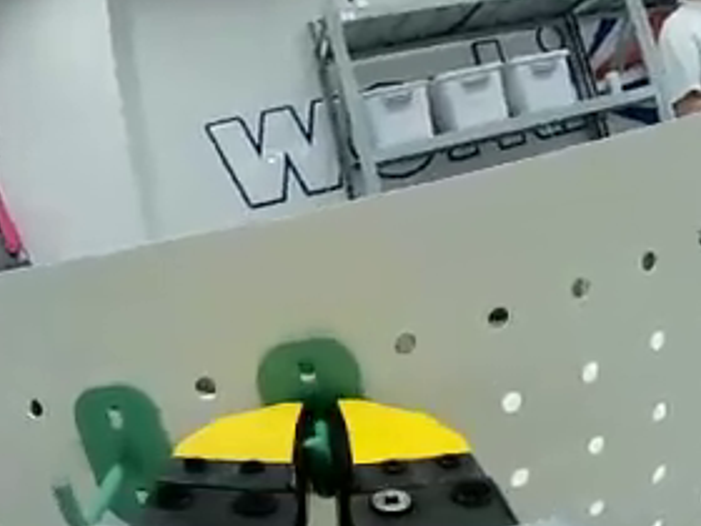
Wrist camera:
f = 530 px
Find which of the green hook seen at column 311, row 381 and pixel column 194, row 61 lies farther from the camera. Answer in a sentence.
Of the green hook seen at column 311, row 381 and pixel column 194, row 61, the one with the larger depth is pixel column 194, row 61.
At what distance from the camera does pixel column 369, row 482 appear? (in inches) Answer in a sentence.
Pixel column 369, row 482 appears at a camera distance of 3.2 in.
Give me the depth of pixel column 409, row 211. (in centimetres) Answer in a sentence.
The z-distance from the camera to pixel column 409, row 211 is 13.0 cm.
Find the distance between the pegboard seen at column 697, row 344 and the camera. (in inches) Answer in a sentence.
The camera is separated from the pegboard seen at column 697, row 344 by 5.8 in.
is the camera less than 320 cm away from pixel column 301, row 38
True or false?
True
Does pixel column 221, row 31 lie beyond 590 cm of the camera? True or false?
False
